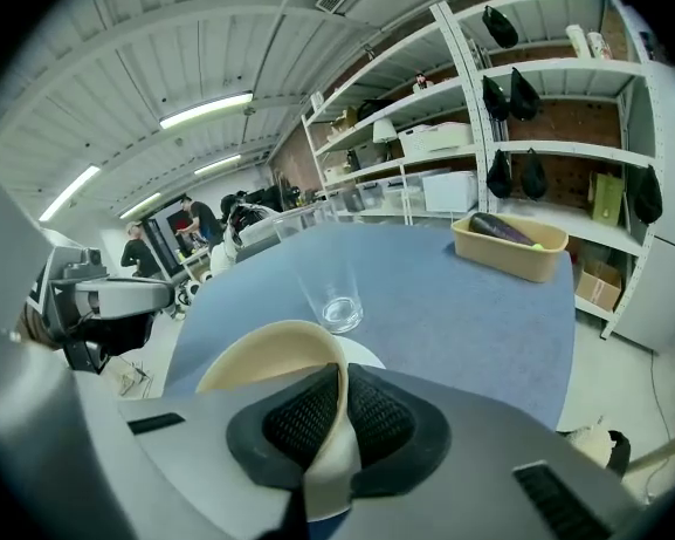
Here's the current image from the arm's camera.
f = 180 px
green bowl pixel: Green bowl not found.
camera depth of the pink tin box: No pink tin box visible.
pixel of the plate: [364, 353]
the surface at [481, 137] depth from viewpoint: 68.7 cm.
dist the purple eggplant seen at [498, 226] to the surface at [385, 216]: 171.1 cm.
